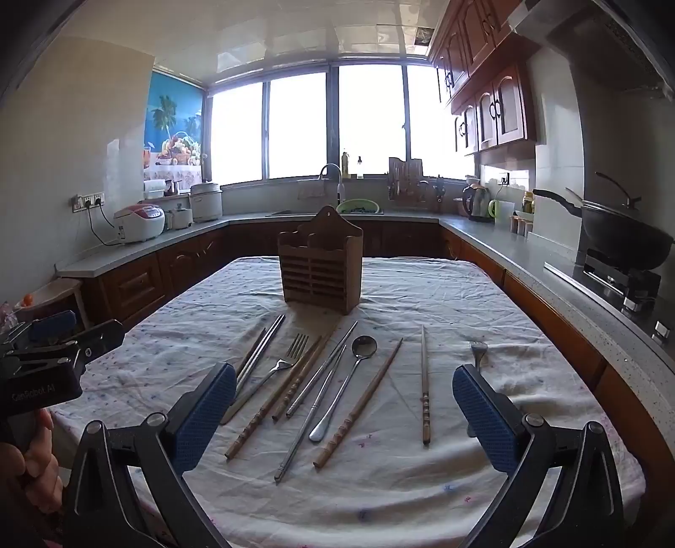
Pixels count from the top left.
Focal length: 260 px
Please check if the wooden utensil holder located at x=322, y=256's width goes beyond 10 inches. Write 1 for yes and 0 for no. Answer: 0
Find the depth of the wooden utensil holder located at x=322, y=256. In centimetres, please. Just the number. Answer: 44.8
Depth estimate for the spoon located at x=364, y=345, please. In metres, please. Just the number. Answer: 0.353
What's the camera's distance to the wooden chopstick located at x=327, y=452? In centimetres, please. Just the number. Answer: 20.2
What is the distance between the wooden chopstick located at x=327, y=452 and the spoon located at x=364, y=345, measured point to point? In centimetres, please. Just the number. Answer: 17.2
